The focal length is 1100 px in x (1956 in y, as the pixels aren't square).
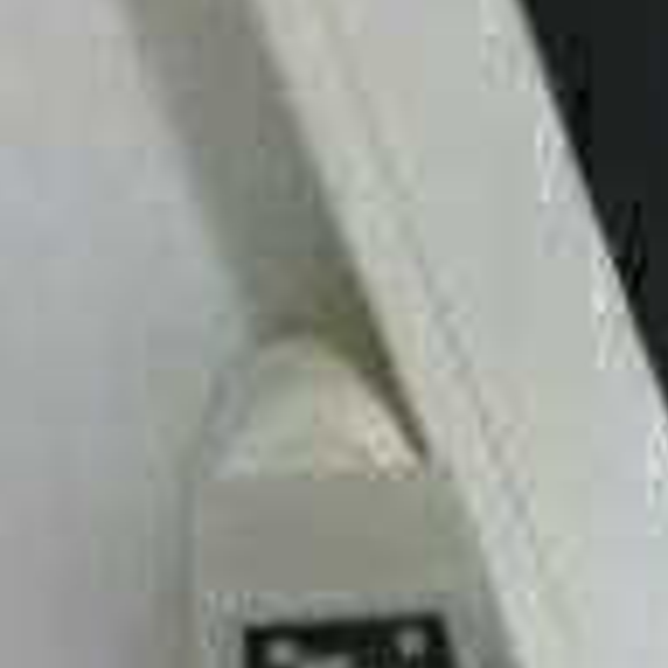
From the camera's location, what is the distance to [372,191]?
139mm

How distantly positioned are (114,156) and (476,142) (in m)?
0.05

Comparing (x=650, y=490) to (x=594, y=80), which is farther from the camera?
(x=594, y=80)

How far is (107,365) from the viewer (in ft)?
0.53

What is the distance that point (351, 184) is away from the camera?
0.14m

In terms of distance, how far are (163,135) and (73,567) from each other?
39 mm

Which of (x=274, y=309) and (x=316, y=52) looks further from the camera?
(x=274, y=309)

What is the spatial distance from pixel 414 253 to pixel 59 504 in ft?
0.19

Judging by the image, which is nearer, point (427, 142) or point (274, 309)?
point (427, 142)

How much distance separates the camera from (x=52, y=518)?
0.16 m

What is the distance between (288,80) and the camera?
0.450 ft

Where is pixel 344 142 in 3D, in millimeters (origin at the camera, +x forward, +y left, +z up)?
(138, -1, 14)

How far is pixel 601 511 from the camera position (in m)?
0.15

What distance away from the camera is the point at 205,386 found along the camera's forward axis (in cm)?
16.5

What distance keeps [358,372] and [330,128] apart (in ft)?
0.07

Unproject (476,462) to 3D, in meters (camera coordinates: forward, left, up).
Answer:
(0.144, -0.019, -0.010)

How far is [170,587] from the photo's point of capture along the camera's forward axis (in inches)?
6.54

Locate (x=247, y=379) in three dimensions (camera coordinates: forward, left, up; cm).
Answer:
(15.8, 1.3, -0.4)

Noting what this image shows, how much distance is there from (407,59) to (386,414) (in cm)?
2.7

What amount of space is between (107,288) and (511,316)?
0.06 metres

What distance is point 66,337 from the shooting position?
0.529ft
